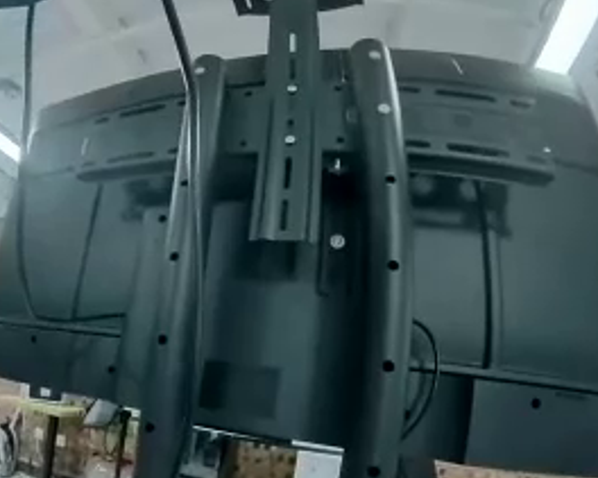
dist point (204, 48) to the screen stand near (284, 123) (inches) = 73.4
point (204, 48) or the screen stand near (284, 123) in front = screen stand near (284, 123)
extra camera distance point (288, 304) compared to point (182, 327) (inches) = 4.0
camera-nearest of point (121, 241) and point (417, 415) = point (417, 415)
point (32, 266) observed depth (inches) = 19.6
point (73, 413) camera distance (inches) = 58.3
spatial distance point (32, 266) to point (121, 241) (inches) = 7.8
